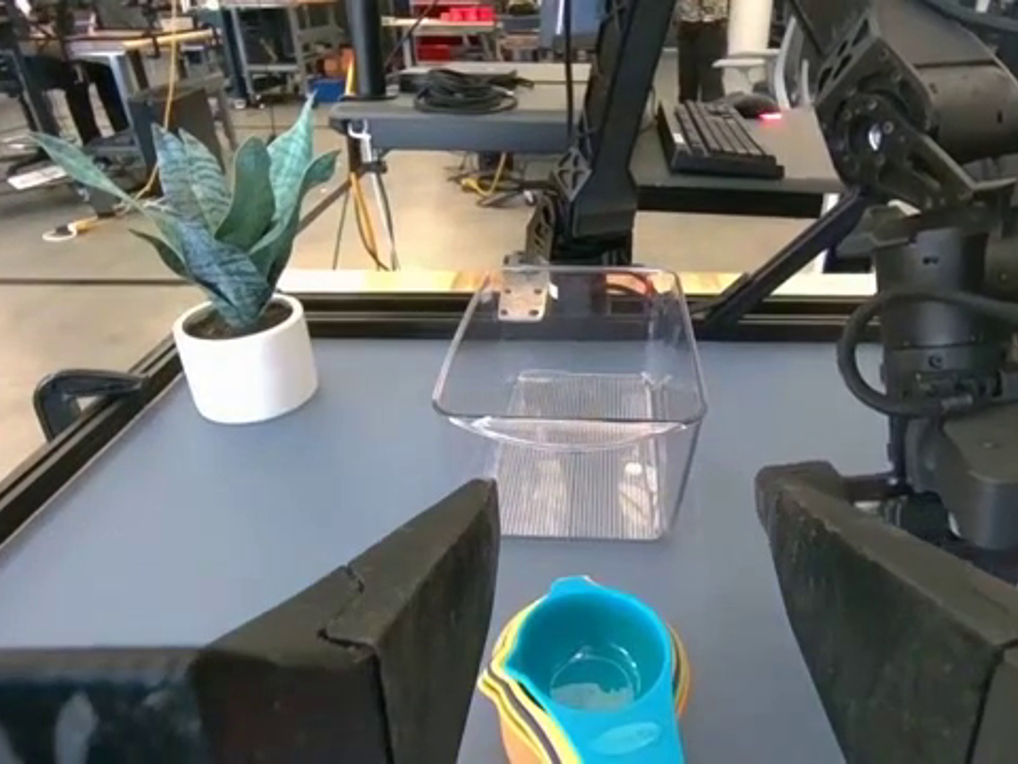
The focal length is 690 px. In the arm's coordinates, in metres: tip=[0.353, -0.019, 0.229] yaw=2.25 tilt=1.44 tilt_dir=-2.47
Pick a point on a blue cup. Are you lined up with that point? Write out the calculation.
Blue cup: at (594, 658)
Spot straight below the gripper: below the image
Error right in the image ≈ 0.001 m
Error up in the image ≈ 0.141 m
Image right, in the arm's axes = (cos(yaw), sin(yaw)) = (cos(2.25), sin(2.25)) = (-0.628, 0.778)
Image up, in the arm's axes = (-sin(yaw), cos(yaw)) = (-0.778, -0.628)
Move = error right × image right + error up × image up = 0.001 × (-0.628, 0.778) + 0.141 × (-0.778, -0.628) = (-0.110, -0.088) m
Target = tip + move = (0.353, -0.019) + (-0.110, -0.088) = (0.243, -0.107) m
Distance to move = √((-0.110)² + (-0.088)²) = 0.141 m
Lined up (within 0.02 m)? 0.141 ≥ 0.02, so no
